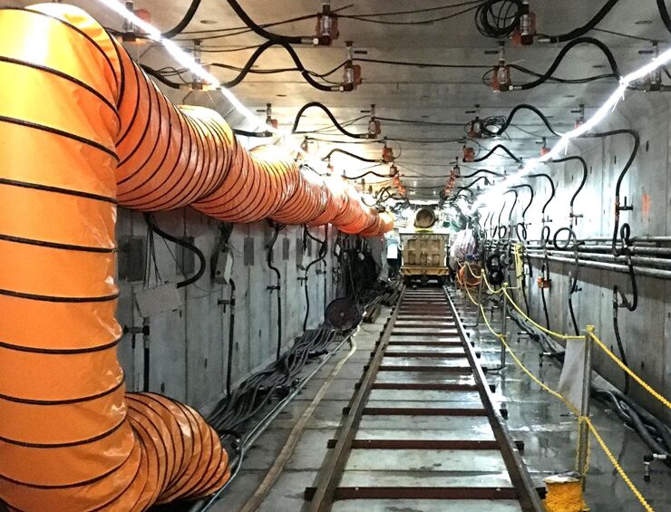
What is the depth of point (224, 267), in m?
6.660
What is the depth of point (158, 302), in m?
4.914
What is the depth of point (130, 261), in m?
4.922
